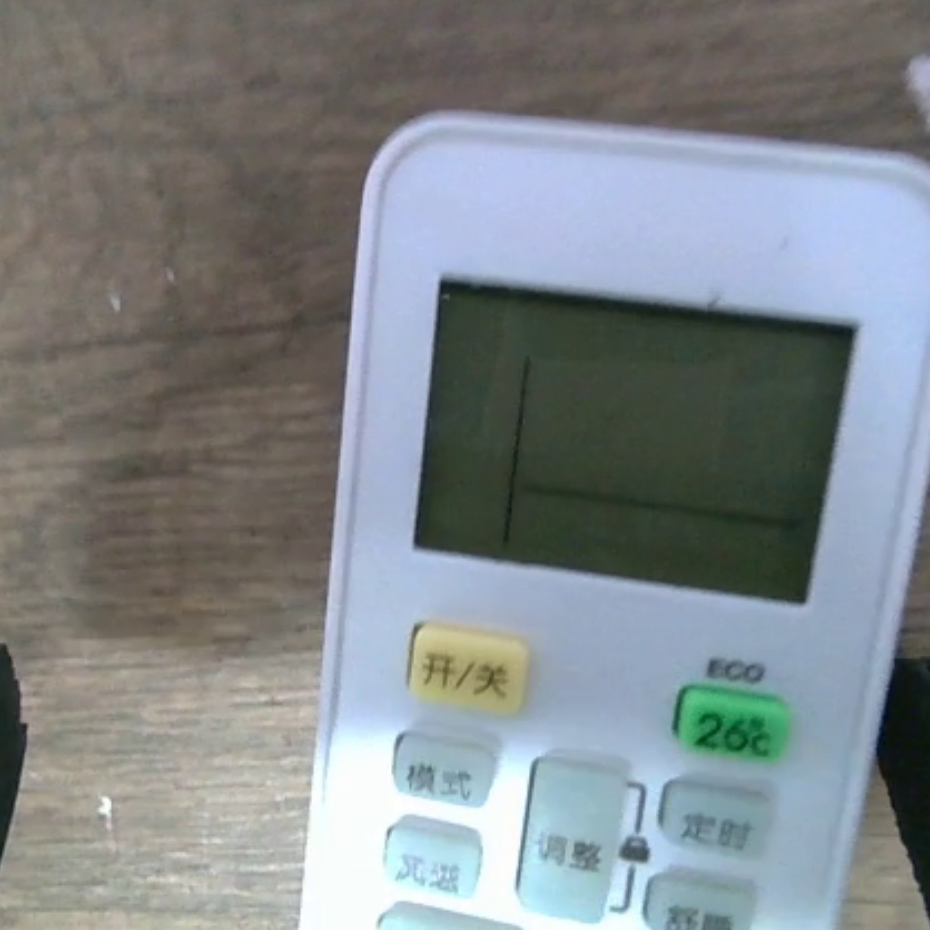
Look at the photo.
The little green button at (721, 721) has a depth from the camera of 8.2 centimetres.
The off-center distance of the little green button at (721, 721) from the gripper centerline is 2.4 centimetres right.
